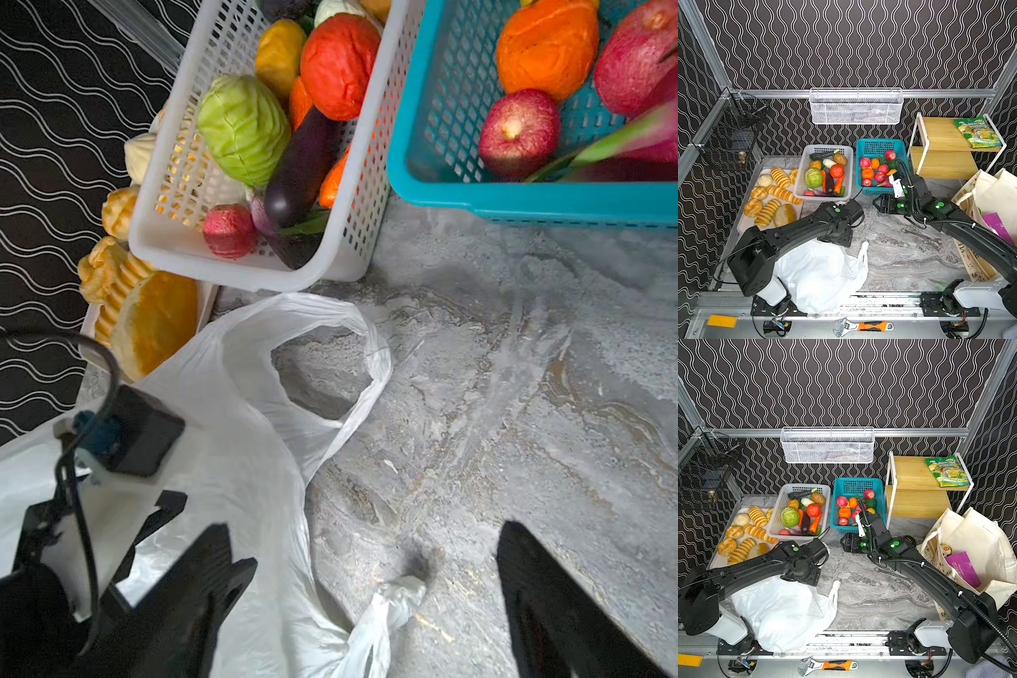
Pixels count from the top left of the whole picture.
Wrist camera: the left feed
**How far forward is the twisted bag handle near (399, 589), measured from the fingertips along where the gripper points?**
109 mm in the pointing direction.

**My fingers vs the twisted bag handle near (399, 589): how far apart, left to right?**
Should be 29 mm to the right.

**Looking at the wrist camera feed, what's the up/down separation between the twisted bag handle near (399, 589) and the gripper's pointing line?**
204 mm down relative to the gripper axis.

